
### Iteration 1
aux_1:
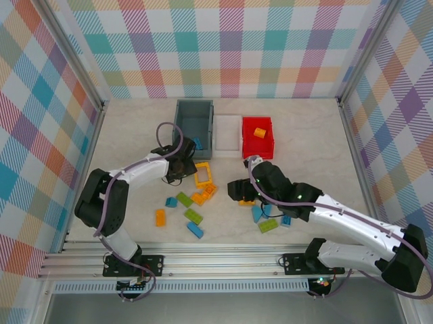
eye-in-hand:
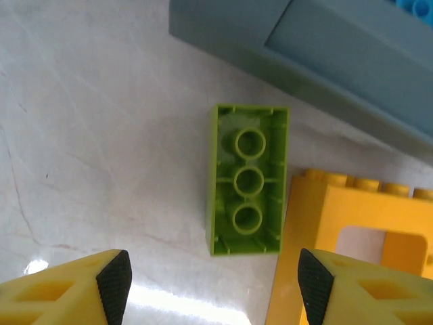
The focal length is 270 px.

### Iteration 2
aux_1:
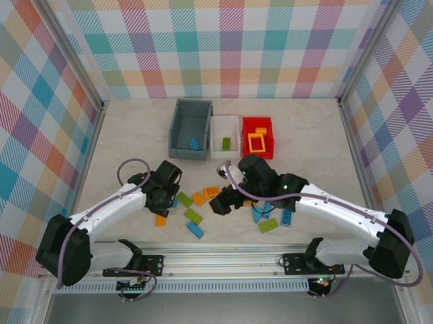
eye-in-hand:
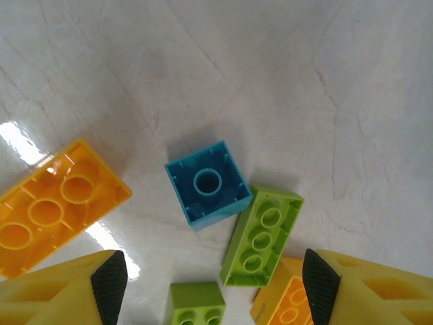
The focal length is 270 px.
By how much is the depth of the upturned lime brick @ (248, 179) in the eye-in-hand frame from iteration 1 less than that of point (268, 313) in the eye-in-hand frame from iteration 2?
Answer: 2.0 inches

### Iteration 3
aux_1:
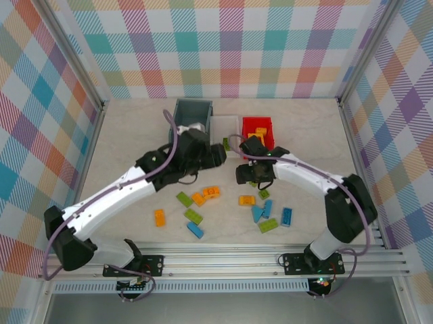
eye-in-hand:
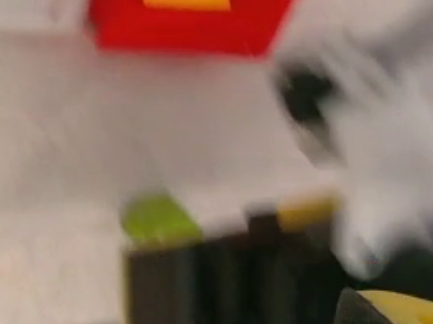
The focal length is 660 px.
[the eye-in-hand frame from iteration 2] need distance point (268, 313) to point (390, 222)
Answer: 4.6 inches
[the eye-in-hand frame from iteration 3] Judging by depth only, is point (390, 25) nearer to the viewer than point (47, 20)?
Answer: No
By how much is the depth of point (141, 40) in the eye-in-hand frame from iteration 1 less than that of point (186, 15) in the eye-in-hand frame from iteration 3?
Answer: 10.0 inches
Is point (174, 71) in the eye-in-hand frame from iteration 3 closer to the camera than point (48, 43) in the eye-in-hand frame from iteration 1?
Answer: No
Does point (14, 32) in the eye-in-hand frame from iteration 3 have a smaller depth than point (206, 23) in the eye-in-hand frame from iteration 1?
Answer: No
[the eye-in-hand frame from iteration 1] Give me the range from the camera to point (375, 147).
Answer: 5.6 inches
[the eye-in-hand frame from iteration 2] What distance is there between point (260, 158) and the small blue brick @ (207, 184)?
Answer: 1.5 inches
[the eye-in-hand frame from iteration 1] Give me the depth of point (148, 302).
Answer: 5.2 inches
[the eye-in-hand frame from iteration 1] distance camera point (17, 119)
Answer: 4.5 inches
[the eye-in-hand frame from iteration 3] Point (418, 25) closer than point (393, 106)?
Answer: No
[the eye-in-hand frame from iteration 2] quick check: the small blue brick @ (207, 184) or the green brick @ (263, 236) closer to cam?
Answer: The small blue brick
